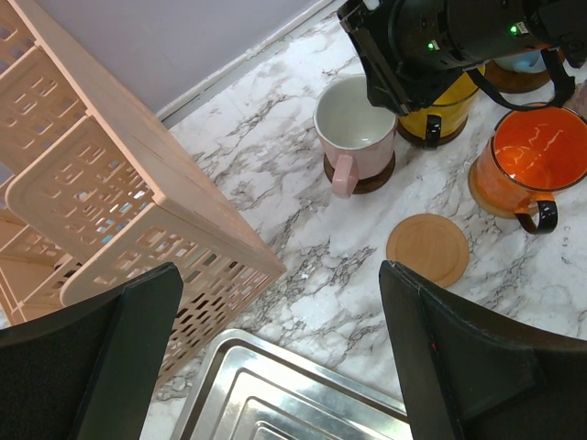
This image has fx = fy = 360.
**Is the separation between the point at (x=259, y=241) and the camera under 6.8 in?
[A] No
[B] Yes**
A

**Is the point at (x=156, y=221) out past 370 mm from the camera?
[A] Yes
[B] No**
B

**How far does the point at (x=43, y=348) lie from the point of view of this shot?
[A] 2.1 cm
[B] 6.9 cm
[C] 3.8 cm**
B

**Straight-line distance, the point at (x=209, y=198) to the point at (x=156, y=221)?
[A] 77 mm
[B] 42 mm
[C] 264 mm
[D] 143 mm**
D

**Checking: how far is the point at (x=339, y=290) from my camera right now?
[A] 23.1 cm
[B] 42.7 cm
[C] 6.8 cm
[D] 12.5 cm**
B

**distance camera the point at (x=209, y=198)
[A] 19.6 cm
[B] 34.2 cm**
B

